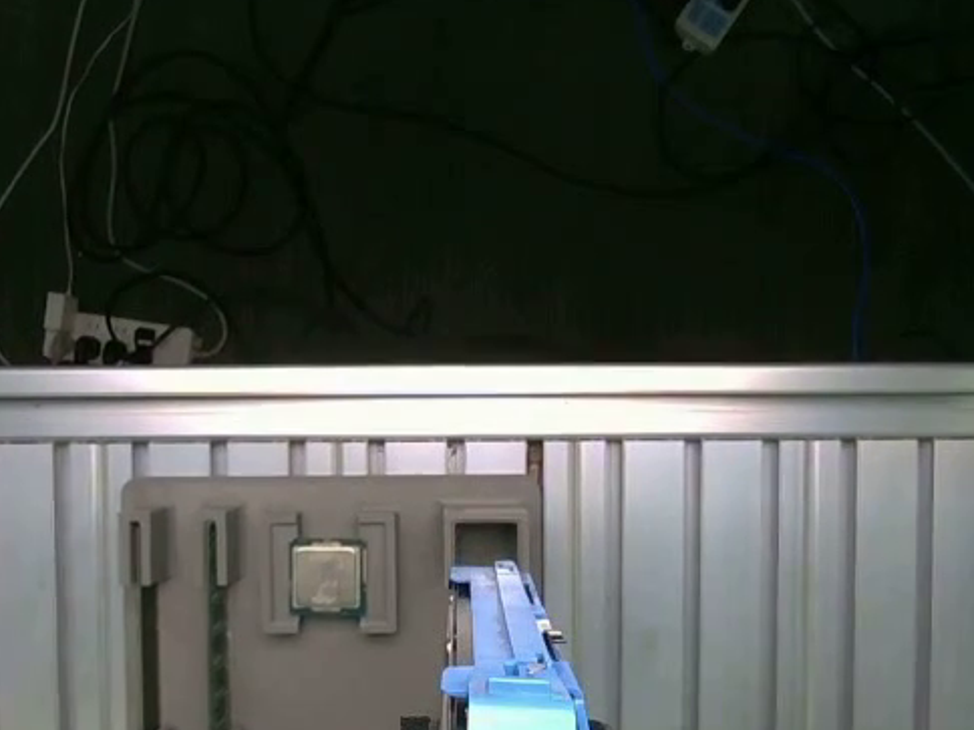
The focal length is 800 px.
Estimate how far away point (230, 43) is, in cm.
122.6
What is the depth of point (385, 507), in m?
0.390
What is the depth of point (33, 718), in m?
0.406
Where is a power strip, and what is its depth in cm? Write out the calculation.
Pixel: (69, 326)
Edge pixels: (46, 327), (196, 338)
Apparent span = sqrt((196 - 46)**2 + (338 - 327)**2) = 150 px
Physical span ~ 22.5 cm
Depth = focal length * physical span / apparent span = 800 * 22.5 / 150 = 120.0 cm
